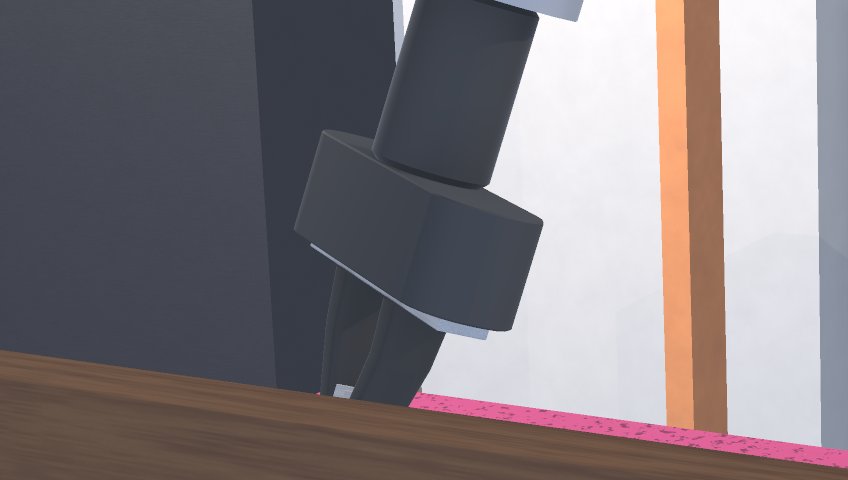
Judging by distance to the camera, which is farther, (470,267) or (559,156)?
(559,156)

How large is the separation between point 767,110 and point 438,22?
300.0 centimetres

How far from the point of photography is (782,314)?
4.021 m

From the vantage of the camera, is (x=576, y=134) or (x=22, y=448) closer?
(x=22, y=448)

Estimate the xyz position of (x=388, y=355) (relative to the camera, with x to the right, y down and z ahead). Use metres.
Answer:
(-0.014, 0.047, 1.015)

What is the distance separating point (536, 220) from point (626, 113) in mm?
3129

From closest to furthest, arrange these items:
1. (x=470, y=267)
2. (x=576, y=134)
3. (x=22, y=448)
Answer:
(x=22, y=448), (x=470, y=267), (x=576, y=134)

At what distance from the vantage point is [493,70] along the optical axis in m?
1.010

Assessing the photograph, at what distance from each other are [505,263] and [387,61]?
3.207 meters

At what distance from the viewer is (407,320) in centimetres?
101.2

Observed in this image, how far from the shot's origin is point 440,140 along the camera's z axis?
1.010 m

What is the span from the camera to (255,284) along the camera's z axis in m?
3.948

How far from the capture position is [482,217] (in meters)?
0.967

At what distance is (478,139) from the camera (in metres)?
1.015

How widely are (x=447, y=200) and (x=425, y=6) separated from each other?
91mm

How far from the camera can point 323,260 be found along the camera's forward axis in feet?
13.299

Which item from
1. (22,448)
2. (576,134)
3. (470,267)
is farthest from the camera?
(576,134)

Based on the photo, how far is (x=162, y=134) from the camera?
398.3cm

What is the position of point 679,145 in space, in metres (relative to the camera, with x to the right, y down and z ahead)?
(0.345, -0.128, 3.377)

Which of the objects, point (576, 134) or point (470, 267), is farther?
point (576, 134)

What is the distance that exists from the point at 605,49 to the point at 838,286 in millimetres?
540

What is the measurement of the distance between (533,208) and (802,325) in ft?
1.686

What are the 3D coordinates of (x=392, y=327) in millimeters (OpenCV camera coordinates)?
(-13, 35, 1012)
